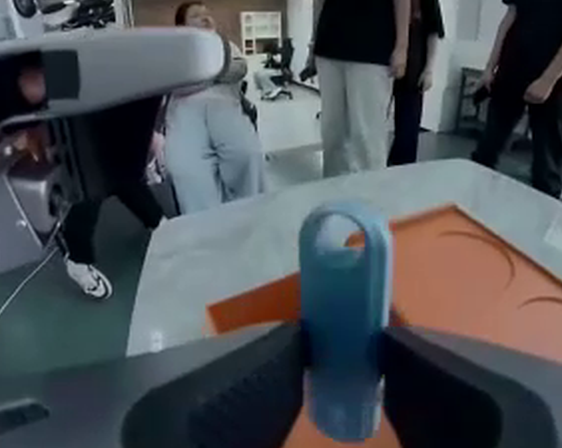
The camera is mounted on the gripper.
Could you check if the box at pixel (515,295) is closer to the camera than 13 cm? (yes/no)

no

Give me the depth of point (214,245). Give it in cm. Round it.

about 41 cm

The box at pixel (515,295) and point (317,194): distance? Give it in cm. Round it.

about 36 cm

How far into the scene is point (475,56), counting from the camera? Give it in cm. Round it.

about 232 cm

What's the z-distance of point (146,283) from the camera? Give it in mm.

about 362 mm

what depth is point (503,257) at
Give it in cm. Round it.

about 22 cm

